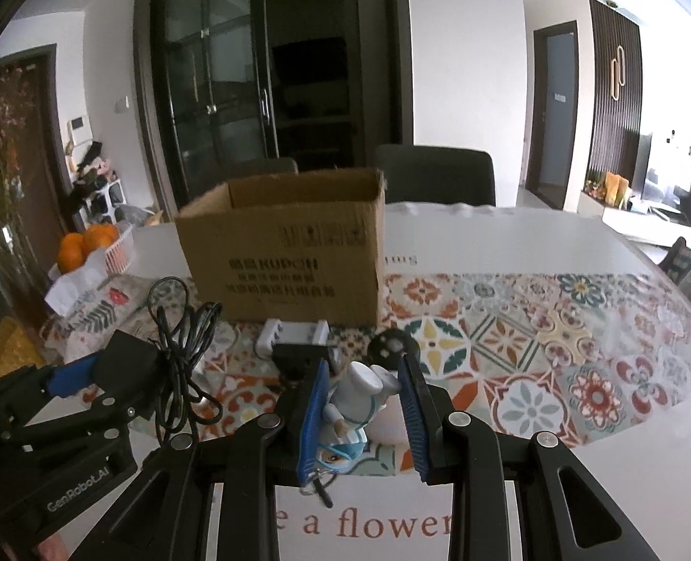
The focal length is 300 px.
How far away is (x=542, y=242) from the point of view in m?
0.489

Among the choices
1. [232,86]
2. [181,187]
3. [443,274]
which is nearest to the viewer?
[443,274]

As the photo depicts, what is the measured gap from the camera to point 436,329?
0.332 meters

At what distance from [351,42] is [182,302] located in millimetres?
1598

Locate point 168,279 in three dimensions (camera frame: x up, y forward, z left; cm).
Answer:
(0.4, 48.1, 33.0)

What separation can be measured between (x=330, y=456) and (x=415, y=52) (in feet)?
4.960

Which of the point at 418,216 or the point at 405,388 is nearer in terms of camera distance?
the point at 405,388

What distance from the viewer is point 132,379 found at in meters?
0.121

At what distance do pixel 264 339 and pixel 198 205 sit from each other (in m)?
0.191

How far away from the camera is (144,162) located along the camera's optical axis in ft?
4.732

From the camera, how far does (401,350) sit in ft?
0.912

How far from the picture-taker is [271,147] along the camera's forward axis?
148.1 cm

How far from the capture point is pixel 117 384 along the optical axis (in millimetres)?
122

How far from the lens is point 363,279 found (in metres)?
0.298

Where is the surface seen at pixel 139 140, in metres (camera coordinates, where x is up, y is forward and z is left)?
(0.874, 1.360, 1.295)

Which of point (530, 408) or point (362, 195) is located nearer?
point (530, 408)

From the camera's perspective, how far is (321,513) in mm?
176

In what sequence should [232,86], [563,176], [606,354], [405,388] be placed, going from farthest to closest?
[563,176], [232,86], [606,354], [405,388]

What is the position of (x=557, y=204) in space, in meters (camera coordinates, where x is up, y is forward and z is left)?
(0.850, 2.549, -2.300)

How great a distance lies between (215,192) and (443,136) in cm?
126.5

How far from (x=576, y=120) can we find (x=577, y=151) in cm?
30.9

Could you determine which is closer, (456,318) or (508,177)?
(456,318)

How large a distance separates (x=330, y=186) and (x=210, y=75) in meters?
1.549
